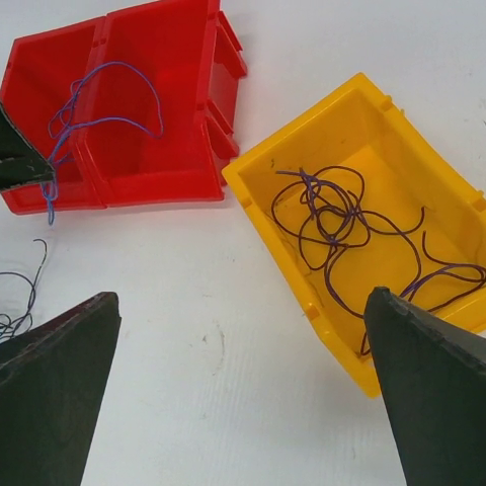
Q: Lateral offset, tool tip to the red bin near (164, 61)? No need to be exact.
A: left: 8 centimetres
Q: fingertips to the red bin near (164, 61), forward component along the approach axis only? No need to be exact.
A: 36 centimetres
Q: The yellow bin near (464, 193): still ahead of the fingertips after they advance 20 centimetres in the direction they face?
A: no
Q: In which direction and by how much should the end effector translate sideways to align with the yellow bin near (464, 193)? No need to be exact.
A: right: 13 centimetres
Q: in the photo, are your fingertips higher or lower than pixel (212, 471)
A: higher
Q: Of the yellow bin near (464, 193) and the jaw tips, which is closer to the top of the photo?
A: the yellow bin near (464, 193)
